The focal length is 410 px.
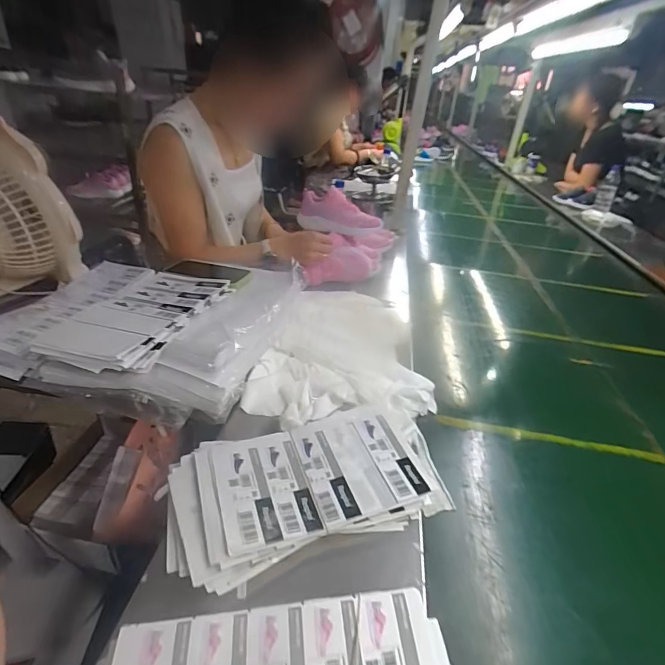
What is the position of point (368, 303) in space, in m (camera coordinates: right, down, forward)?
(0.073, -0.059, 0.837)

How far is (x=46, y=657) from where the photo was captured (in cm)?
79.9

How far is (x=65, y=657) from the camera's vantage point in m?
0.800

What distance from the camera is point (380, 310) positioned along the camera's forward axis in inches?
32.77

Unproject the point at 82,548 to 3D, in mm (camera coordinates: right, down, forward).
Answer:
(-495, 429, 812)

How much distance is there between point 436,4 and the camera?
3.928ft

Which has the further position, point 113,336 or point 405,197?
point 405,197

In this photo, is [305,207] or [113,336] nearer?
[113,336]

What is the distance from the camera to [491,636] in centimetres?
39.6

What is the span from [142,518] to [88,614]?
1.546 ft

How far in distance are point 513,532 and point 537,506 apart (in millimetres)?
57

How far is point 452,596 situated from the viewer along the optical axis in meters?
0.419

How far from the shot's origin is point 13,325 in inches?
23.32

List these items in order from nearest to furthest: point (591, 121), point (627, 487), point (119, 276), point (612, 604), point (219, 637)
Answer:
1. point (219, 637)
2. point (612, 604)
3. point (627, 487)
4. point (119, 276)
5. point (591, 121)

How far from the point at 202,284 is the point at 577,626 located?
638mm

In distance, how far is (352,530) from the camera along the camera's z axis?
432 mm

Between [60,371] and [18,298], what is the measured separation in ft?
1.078

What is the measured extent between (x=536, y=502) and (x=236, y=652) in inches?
15.98

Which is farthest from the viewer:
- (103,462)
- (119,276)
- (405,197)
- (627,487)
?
(405,197)

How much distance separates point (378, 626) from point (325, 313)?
0.512 meters

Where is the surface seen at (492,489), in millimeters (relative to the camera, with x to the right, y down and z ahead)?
(213, 209, 546)

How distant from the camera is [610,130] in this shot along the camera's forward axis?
2.109 m

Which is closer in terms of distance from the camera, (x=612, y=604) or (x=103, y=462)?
(x=612, y=604)
